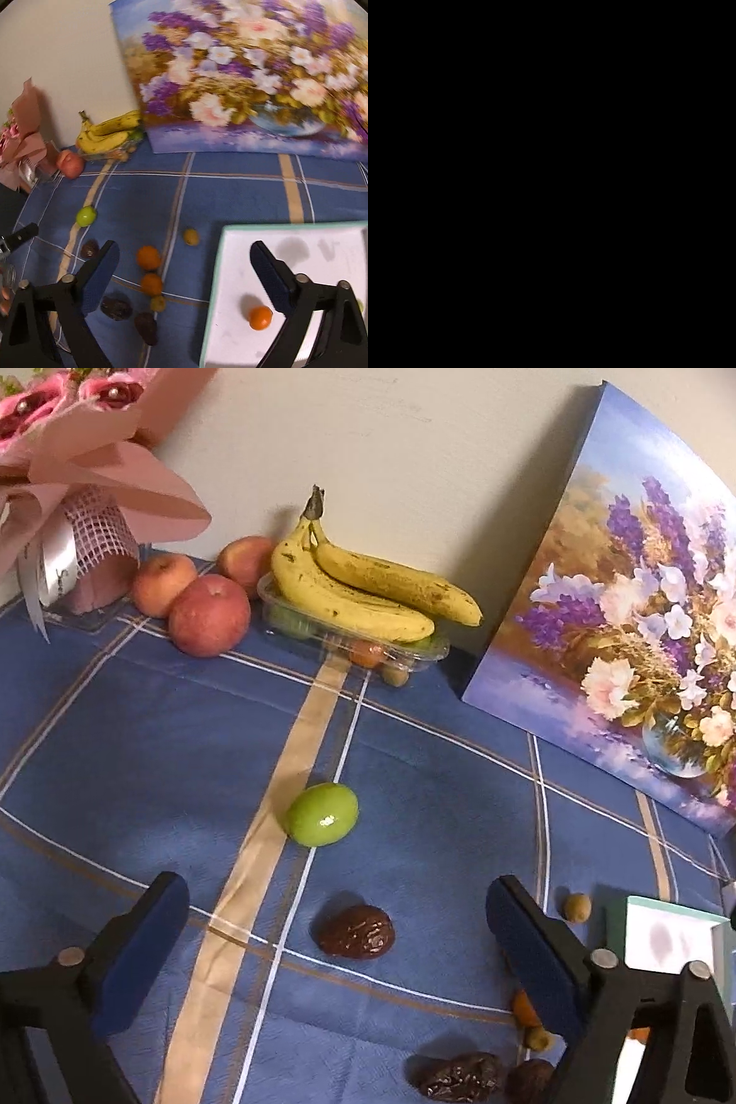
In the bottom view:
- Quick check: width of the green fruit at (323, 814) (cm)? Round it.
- Around 5 cm across.
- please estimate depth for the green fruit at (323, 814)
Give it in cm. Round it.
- Somewhere near 24 cm.
